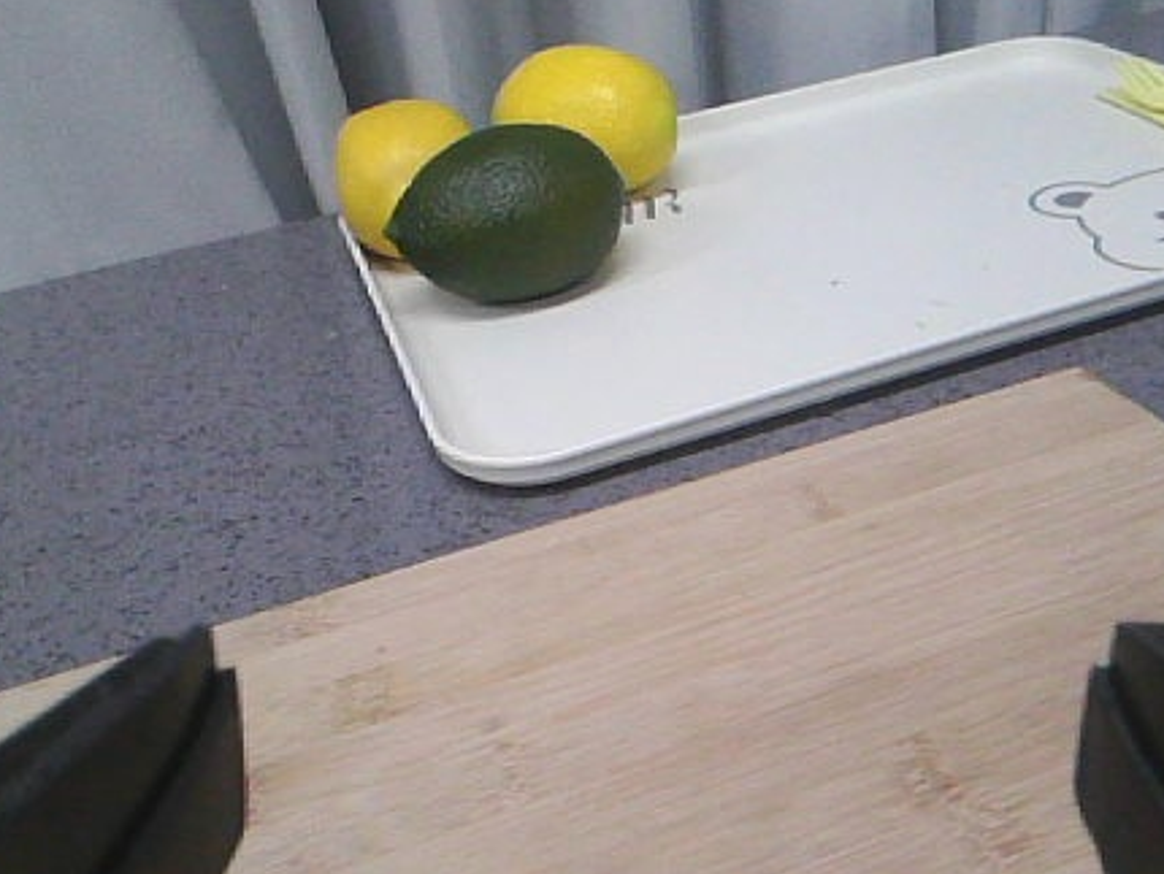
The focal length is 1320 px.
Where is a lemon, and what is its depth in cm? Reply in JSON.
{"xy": [605, 93], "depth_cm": 54.6}
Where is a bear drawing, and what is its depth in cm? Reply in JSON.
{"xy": [1146, 220], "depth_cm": 49.8}
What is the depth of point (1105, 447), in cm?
35.2
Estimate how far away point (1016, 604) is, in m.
0.30
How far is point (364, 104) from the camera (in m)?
0.64
